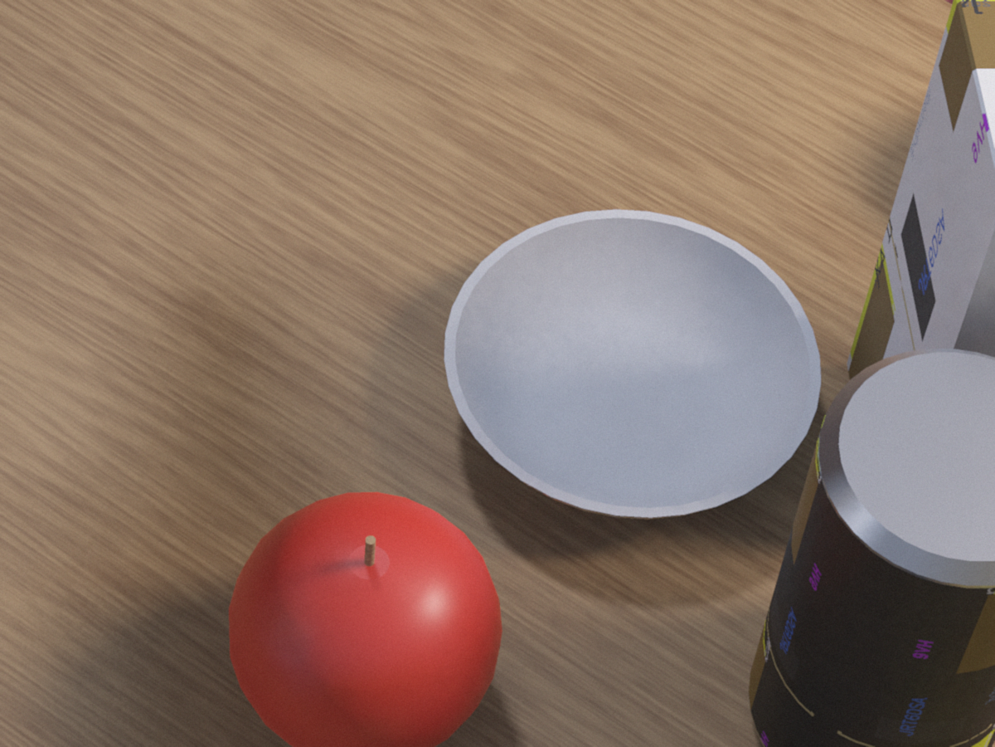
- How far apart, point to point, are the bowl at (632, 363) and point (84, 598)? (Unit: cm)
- 17.0cm
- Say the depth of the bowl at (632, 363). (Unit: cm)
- 79.5cm
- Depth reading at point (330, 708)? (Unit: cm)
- 67.7cm
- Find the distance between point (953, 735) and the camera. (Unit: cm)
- 68.5cm
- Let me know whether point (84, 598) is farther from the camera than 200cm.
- nope
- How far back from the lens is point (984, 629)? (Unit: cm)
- 64.2cm
